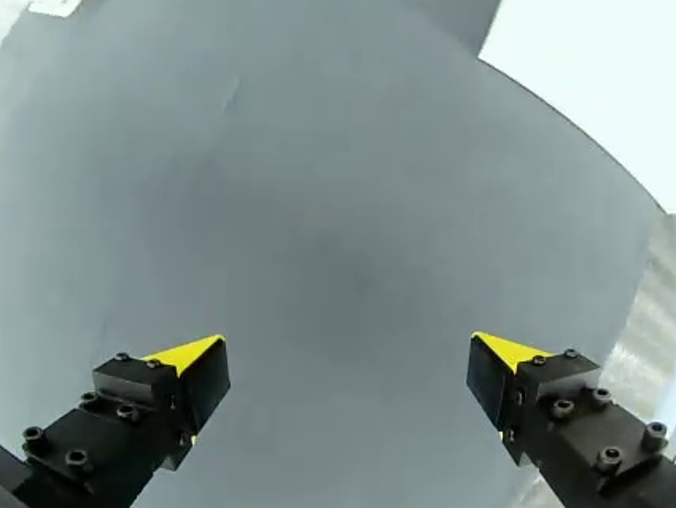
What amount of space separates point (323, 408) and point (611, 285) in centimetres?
36.8

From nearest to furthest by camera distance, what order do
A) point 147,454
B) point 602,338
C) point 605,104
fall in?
1. point 147,454
2. point 605,104
3. point 602,338

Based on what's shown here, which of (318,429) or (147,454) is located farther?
(318,429)

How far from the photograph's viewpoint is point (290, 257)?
31.6 cm

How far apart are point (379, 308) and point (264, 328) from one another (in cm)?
11.1

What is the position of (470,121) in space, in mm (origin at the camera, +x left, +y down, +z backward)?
(-141, -138, -319)

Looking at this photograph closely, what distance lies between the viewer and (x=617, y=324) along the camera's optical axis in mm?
316

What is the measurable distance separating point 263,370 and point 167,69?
354mm

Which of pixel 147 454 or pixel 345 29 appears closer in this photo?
pixel 147 454

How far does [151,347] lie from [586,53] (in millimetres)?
571

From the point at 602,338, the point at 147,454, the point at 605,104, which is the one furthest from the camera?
the point at 602,338

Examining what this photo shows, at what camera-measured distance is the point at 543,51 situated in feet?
0.90

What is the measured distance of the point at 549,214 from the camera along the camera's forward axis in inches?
12.51

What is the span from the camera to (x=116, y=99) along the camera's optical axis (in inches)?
12.53

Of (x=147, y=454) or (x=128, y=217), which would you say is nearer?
(x=147, y=454)

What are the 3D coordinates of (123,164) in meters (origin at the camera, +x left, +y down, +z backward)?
(0.246, -0.094, -0.317)

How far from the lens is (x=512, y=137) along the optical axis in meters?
0.32

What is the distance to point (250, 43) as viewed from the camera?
1.047 ft

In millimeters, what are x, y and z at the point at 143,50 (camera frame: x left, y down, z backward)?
(253, -251, -319)

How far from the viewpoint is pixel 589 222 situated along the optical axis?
0.32 m

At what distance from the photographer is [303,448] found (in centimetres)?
31.2

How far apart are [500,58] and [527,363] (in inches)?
14.34

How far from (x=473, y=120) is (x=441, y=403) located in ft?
0.98
